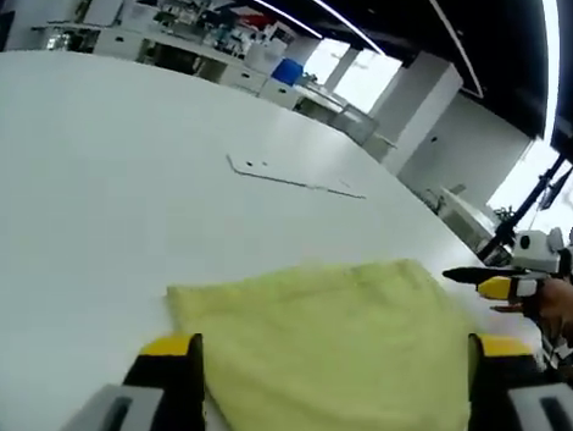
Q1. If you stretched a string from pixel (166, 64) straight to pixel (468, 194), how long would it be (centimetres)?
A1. Straight line: 539.1cm.

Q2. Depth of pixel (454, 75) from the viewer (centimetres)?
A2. Roughly 344.6cm.

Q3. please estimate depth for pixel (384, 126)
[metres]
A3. 4.244m, roughly.

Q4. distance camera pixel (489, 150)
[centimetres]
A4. Depth: 373.1cm.

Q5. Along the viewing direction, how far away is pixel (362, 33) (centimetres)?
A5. 467.2cm, roughly.

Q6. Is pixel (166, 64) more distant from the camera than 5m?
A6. No

